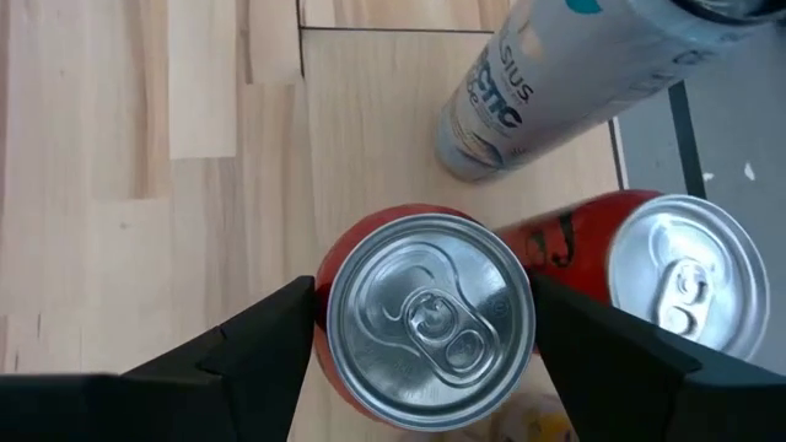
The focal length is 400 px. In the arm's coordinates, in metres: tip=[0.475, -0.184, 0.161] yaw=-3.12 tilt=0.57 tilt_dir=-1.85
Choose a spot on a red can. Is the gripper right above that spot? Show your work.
Red can: pixel (424, 318)
Going straight down, the gripper lands at: (428, 290)
Error right in the picture ≈ -0.003 m
Error up in the picture ≈ -0.007 m
Picture right, in the arm's axes = (cos(yaw), sin(yaw)) = (cos(-3.12), sin(-3.12)) = (-1.000, -0.022)
Picture up, in the arm's axes = (-sin(yaw), cos(yaw)) = (0.022, -1.000)
Move = error right × picture right + error up × picture up = -0.003 × (-1.000, -0.022) + (-0.007) × (0.022, -1.000) = (0.003, 0.007) m
New position = tip + move = (0.475, -0.184) + (0.003, 0.007) = (0.478, -0.177) m
Distance to move = √(0.003² + 0.007²) = 0.008 m
Lined up (within 0.02 m)? 0.008 < 0.02, so yes
